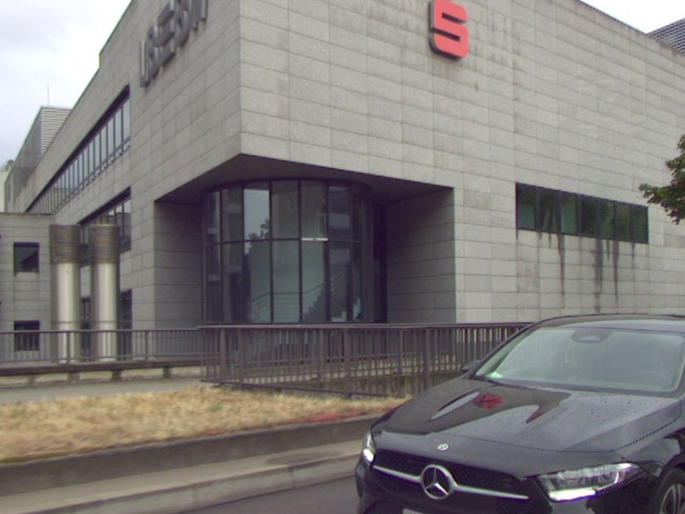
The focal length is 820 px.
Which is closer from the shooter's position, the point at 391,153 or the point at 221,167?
the point at 221,167

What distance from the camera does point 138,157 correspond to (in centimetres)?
2829

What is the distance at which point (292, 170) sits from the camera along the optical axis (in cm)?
2231

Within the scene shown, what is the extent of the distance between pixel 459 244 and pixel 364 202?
3381 mm

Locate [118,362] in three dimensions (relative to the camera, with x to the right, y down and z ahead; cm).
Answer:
(-484, 219, 1715)

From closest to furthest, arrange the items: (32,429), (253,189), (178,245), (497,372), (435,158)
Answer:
1. (497,372)
2. (32,429)
3. (253,189)
4. (435,158)
5. (178,245)

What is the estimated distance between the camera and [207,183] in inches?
935

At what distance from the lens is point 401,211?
28.2 meters

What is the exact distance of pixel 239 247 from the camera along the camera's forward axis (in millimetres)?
25322

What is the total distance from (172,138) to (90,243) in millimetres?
4724

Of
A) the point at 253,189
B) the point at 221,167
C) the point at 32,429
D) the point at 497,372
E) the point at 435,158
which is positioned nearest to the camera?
the point at 497,372

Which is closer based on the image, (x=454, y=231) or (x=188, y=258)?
(x=454, y=231)

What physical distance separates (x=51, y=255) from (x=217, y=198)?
530 centimetres

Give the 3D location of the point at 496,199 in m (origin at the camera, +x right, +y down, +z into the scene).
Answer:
(4.79, -1.73, 27.08)

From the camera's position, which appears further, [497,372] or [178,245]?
[178,245]

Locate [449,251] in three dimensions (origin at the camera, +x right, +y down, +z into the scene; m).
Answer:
(3.18, -0.13, 25.73)

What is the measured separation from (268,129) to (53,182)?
106 ft

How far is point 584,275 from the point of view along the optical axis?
31.3 m

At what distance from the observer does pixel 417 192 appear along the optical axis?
89.8 ft

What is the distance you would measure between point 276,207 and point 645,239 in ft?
58.8

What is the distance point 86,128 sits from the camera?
125 feet

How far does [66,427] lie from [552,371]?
14.1ft

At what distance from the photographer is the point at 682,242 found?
38.0 metres
